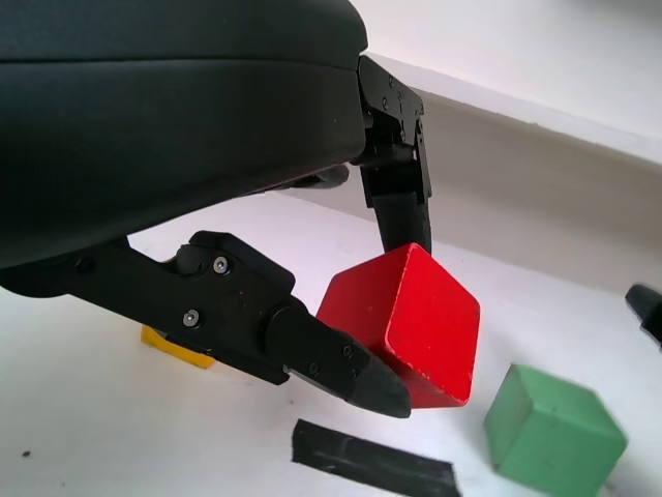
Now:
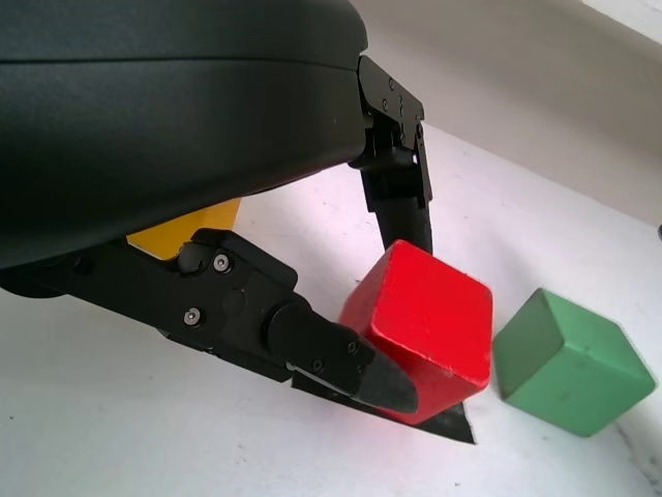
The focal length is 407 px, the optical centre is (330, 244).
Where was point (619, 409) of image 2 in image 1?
[604, 471]
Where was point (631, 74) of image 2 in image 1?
[592, 177]
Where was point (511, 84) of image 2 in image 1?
[489, 197]
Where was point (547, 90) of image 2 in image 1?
[522, 198]
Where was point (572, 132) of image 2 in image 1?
[555, 230]
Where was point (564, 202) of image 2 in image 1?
[562, 294]
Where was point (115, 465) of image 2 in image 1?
out of view
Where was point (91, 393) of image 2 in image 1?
[129, 463]
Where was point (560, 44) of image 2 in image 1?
[522, 160]
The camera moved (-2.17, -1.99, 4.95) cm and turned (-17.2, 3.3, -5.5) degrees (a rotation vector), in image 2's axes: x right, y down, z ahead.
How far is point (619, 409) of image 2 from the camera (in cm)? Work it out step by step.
Same point in image 1: (604, 471)
Lens distortion: small
With the camera's turn undone = (604, 471) rotated by (17.2, -3.3, 5.5) degrees = (529, 345)
Parallax in x = 529 - 619 = -90 px
Pixels from centre = 529 - 330 = 199 px
Depth = (focal length × move right - pixels from centre × move ahead) / parallax = (407 × (-2.17) - 199 × 4.95) / (-90) = (-883.19 - 985.05) / (-90) = -1868.24 / (-90) = 20.8 cm
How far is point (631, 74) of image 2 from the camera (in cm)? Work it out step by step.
Same point in image 1: (592, 177)
Lens distortion: small
With the camera's turn undone = (592, 177) rotated by (17.2, -3.3, 5.5) degrees = (593, 73)
Parallax in x = 593 - 631 = -38 px
Pixels from centre = 593 - 330 = 263 px
Depth = (focal length × move right - pixels from centre × move ahead) / parallax = (407 × (-2.17) - 263 × 4.95) / (-38) = (-883.19 - 1301.85) / (-38) = -2185.04 / (-38) = 57.5 cm
